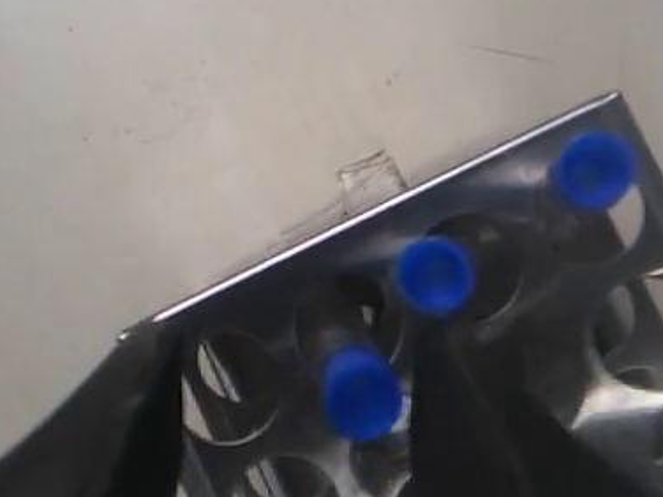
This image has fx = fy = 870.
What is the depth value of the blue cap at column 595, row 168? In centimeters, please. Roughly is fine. about 14 cm
